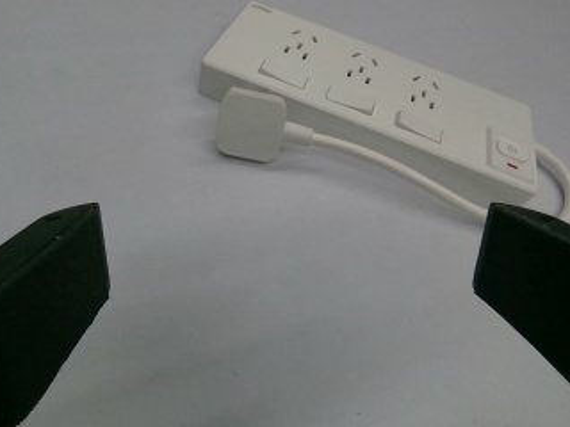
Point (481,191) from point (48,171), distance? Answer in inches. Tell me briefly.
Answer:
Going straight from point (481,191) to point (48,171) covers 9.6 in.
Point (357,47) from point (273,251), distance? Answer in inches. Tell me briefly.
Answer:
Going straight from point (357,47) to point (273,251) covers 6.5 in.
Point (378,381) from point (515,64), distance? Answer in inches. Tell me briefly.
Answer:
Going straight from point (378,381) to point (515,64) covers 12.9 in.
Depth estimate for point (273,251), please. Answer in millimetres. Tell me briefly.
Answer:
The camera sees point (273,251) at a depth of 196 mm.
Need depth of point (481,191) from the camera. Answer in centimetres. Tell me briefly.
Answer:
Relative to the camera, point (481,191) sits at a depth of 23.8 cm.
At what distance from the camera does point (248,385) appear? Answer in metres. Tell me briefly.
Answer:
The depth of point (248,385) is 0.159 m.
